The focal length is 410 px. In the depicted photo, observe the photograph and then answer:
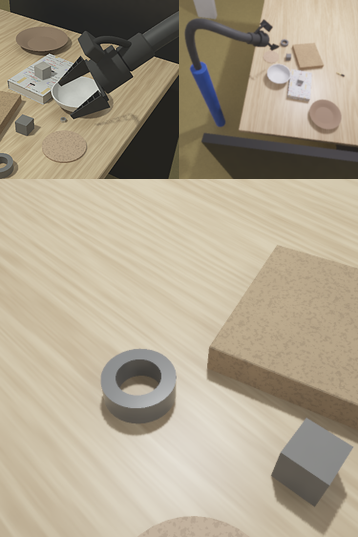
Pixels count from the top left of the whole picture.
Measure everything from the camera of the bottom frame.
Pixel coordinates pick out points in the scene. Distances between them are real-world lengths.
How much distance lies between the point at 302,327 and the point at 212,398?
3.46 inches

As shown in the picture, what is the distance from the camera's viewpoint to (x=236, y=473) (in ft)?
0.844

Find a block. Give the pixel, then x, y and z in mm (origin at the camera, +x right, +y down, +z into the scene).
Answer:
(310, 460), at (74, 58, 230)

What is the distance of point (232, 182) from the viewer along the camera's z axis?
51.5 centimetres

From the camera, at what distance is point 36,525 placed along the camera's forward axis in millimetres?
235

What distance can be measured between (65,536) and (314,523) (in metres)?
0.144

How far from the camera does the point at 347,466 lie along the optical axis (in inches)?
10.29

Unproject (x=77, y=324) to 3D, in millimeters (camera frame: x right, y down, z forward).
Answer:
(-86, -28, 344)

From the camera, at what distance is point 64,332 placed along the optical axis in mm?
337

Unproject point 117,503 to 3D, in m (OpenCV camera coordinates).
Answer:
(-0.037, 0.087, 0.244)

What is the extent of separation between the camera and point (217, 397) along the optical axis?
0.969ft

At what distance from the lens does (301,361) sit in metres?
0.286

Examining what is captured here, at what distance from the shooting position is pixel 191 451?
267 millimetres
